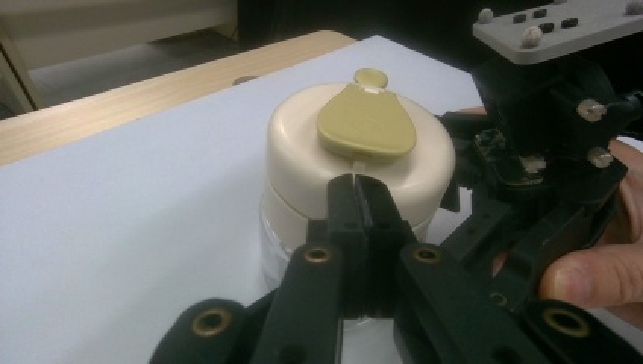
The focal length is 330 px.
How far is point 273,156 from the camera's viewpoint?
0.408 ft

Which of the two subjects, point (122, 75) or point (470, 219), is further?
point (122, 75)

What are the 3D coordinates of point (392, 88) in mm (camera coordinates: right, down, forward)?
(90, -117, 412)

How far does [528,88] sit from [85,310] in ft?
0.753

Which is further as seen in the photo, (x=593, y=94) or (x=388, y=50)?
(x=388, y=50)

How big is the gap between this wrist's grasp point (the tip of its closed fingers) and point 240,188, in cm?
16.0

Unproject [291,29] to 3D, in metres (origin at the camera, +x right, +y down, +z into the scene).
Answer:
(-0.096, -0.520, 1.120)

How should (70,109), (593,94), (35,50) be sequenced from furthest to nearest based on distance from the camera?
(35,50) → (70,109) → (593,94)

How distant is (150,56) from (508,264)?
1.894 m

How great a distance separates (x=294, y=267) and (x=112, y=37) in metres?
1.545

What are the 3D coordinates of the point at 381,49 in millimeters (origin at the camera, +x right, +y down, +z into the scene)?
(94, -203, 503)

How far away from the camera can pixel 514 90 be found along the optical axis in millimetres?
108

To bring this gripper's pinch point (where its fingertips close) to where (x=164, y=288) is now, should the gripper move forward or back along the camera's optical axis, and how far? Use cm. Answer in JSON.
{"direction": "forward", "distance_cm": 7.8}

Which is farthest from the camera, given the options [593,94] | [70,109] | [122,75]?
[122,75]

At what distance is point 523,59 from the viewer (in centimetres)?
9.5

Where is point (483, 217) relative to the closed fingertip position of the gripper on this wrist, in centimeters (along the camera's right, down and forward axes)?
(5.1, 0.7, 1.1)

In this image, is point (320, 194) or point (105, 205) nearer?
point (320, 194)

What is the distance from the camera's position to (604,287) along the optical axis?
0.107m

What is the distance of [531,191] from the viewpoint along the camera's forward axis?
11.9 centimetres

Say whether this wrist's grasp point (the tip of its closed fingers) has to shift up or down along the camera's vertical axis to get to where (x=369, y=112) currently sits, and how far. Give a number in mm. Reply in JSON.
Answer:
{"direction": "up", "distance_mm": 29}

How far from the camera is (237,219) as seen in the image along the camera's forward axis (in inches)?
9.18

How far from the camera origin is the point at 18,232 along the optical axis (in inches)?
8.06

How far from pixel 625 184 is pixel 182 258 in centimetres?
22.6

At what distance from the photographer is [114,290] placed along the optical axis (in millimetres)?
186

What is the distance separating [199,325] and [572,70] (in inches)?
4.93

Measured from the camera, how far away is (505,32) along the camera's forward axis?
10.8cm

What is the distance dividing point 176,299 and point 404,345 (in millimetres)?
155
